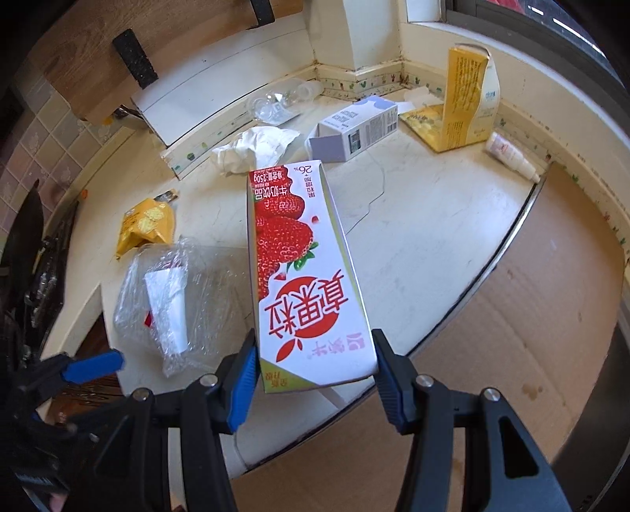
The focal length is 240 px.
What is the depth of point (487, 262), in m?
0.152
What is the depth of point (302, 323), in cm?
10.2
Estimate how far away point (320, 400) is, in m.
0.141
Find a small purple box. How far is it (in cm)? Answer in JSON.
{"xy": [354, 130], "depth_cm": 19.3}
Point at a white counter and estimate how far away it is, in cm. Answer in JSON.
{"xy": [413, 236], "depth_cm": 17.3}
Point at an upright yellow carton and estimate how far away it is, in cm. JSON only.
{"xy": [468, 106], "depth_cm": 14.8}
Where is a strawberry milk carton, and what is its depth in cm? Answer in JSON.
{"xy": [307, 275], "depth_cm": 11.2}
